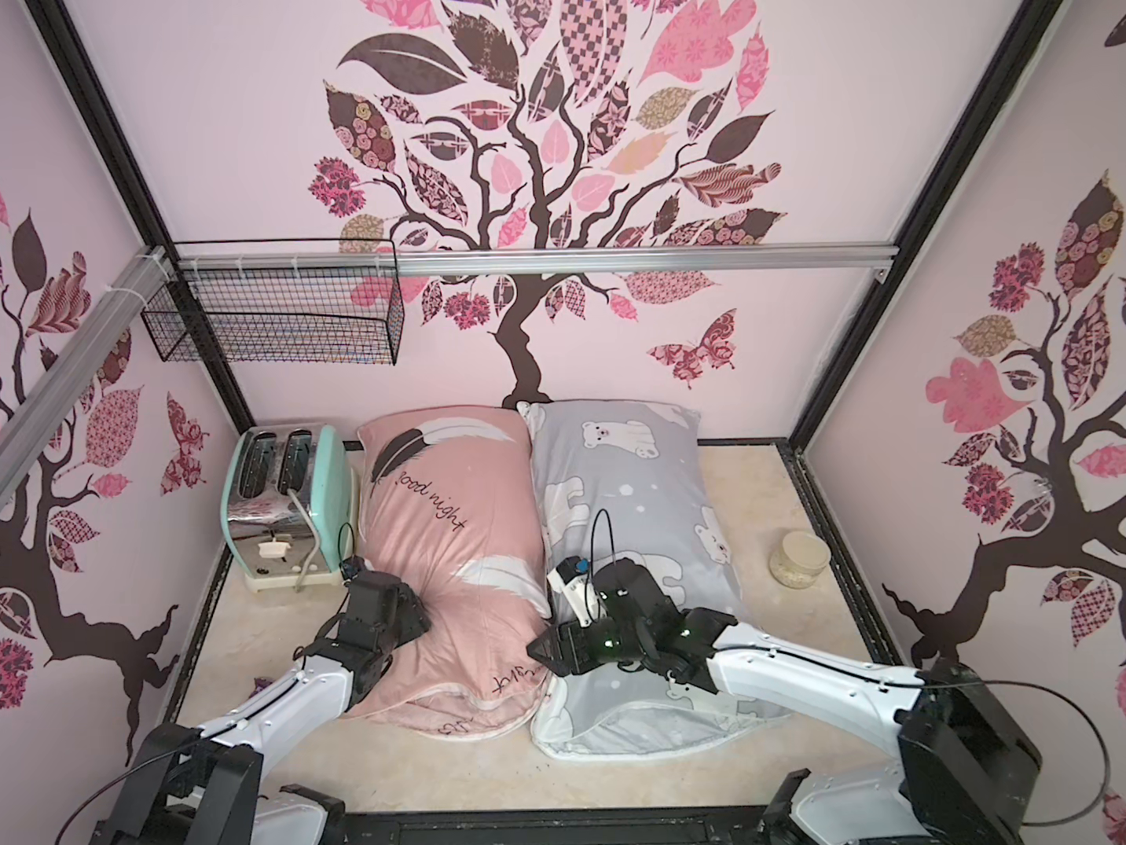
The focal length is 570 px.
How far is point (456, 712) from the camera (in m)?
0.873
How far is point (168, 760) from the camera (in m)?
0.434
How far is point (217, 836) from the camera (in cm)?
41.3
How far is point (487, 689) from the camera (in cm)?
80.6
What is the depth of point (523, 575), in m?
0.864
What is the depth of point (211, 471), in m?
1.061
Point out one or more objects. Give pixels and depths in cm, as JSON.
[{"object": "white toaster power cord", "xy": [310, 559], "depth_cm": 94.0}]
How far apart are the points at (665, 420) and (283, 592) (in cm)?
77.2
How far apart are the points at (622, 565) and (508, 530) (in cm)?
27.3
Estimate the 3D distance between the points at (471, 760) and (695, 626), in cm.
40.7
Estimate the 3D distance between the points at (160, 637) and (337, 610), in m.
0.432
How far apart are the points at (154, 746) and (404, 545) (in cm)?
50.8
